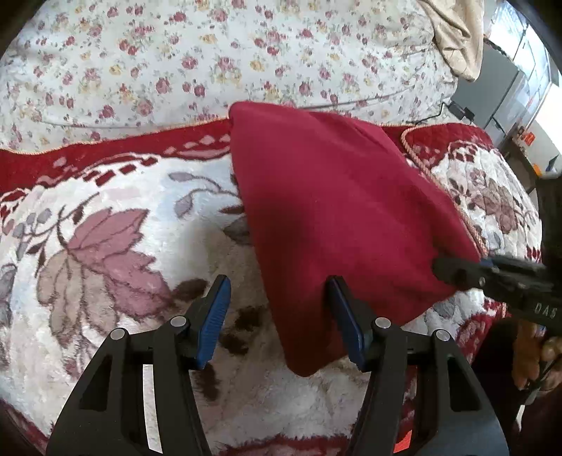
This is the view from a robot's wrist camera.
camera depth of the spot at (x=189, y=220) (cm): 17.9
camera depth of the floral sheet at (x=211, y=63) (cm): 27.4
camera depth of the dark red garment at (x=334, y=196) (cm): 13.9
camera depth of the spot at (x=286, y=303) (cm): 11.2
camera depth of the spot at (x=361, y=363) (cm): 6.2
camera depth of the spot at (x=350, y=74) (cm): 36.3
